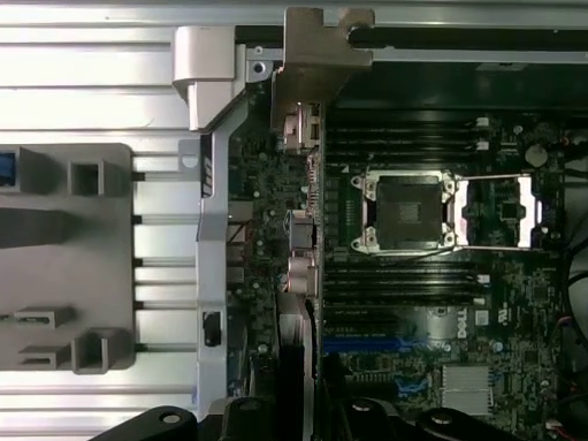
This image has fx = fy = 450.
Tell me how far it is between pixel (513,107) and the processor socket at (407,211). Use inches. Around 5.0 inches, point to point.
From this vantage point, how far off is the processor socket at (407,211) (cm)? I'd estimate 40.5 centimetres.
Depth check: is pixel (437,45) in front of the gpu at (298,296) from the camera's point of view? Nope.
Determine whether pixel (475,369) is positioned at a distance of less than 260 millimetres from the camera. Nope.
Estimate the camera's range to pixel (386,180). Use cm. Maybe 40.5 centimetres.
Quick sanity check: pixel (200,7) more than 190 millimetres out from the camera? Yep.
